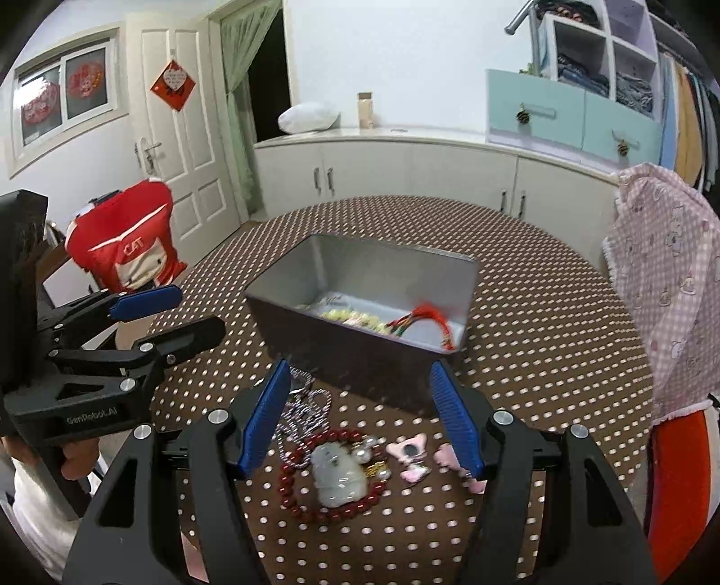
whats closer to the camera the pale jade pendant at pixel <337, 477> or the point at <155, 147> the pale jade pendant at pixel <337, 477>
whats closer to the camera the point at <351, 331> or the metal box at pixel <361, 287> the point at <351, 331>
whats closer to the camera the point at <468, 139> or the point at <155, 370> the point at <155, 370>
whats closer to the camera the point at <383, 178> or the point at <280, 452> the point at <280, 452>
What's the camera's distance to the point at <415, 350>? about 0.130 metres
